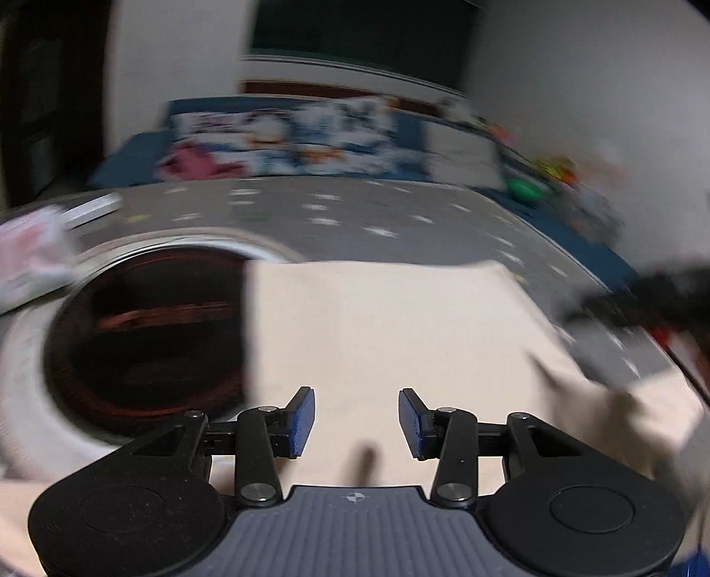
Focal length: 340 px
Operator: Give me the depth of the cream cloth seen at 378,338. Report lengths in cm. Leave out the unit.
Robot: 25.6
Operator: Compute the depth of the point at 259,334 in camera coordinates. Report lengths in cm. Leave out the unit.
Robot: 23.7
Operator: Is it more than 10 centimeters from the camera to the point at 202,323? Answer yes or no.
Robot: yes
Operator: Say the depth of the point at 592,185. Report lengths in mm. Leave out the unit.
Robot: 1758
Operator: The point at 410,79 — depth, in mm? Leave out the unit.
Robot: 2360
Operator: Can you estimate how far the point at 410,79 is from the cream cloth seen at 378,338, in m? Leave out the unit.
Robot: 2.785
